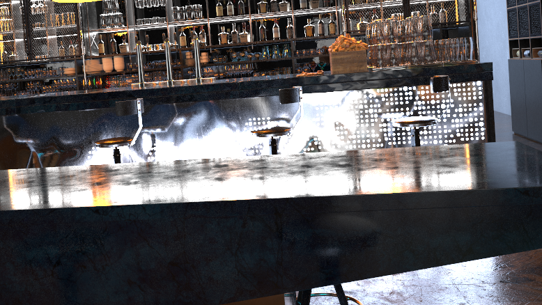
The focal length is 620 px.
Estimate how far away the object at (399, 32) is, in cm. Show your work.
Edge pixels: (399, 20), (398, 42)
Real span: about 20.6 cm
Span in the image = sqrt((399 - 398)^2 + (42 - 20)^2) = 22 px
Depth = focal length * real span / span in the image = 620 * 20.6 / 22 = 580.5 cm
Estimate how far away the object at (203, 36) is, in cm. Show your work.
Edge pixels: (201, 25), (203, 44)
Real span: about 25.9 cm
Span in the image = sqrt((203 - 201)^2 + (44 - 25)^2) = 19 px
Depth = focal length * real span / span in the image = 620 * 25.9 / 19 = 845.2 cm
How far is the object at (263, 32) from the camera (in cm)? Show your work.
Edge pixels: (262, 20), (263, 41)
Real span: about 28.3 cm
Span in the image = sqrt((263 - 262)^2 + (41 - 20)^2) = 21 px
Depth = focal length * real span / span in the image = 620 * 28.3 / 21 = 835.5 cm
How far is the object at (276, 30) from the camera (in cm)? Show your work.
Edge pixels: (275, 19), (276, 39)
Real span: about 28.2 cm
Span in the image = sqrt((276 - 275)^2 + (39 - 19)^2) = 20 px
Depth = focal length * real span / span in the image = 620 * 28.2 / 20 = 874.2 cm
